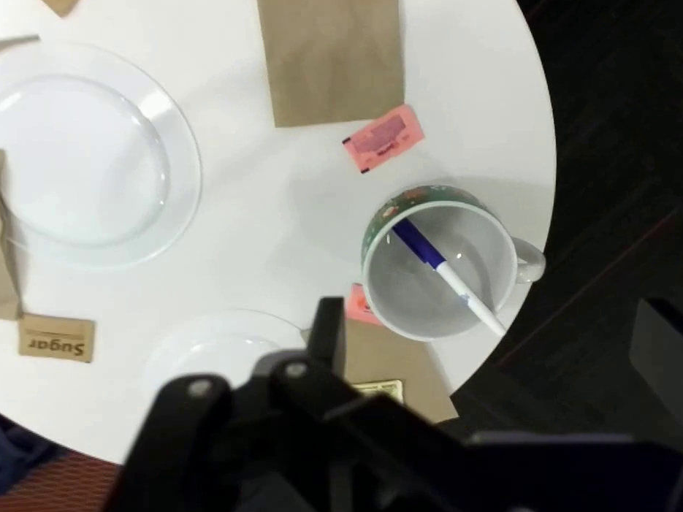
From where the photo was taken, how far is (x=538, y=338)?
1345 millimetres

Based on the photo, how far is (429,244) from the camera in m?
0.442

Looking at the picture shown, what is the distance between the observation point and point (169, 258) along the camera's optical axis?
487 mm

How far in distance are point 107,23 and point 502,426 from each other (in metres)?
1.373

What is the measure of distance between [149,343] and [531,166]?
387 millimetres

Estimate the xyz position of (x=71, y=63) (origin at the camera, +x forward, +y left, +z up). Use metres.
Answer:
(0.423, 0.201, 0.145)

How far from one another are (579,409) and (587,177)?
668 millimetres

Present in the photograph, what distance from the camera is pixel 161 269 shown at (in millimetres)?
491

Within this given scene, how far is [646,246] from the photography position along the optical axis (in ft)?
4.109

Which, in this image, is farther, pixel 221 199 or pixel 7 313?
pixel 7 313

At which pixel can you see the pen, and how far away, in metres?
(452, 279), 0.422 metres

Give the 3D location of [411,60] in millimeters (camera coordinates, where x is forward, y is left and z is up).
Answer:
(425, -56, 156)

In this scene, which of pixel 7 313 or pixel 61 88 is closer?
pixel 61 88

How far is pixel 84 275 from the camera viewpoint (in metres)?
0.493

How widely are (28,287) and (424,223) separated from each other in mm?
353

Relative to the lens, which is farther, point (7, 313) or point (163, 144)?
point (7, 313)

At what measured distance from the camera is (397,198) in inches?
16.87

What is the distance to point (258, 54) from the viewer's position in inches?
16.60
